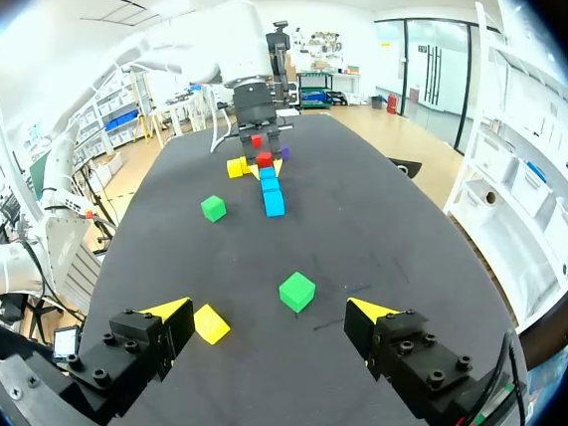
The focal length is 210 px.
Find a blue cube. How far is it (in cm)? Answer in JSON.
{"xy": [274, 200], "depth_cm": 33.9}
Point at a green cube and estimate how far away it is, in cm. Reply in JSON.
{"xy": [297, 289], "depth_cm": 22.3}
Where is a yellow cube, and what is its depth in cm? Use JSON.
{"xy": [212, 326], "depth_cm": 19.5}
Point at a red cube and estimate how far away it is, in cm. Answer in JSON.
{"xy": [265, 157], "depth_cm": 45.2}
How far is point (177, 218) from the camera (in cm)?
37.2
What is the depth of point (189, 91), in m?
2.380
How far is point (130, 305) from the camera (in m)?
0.241
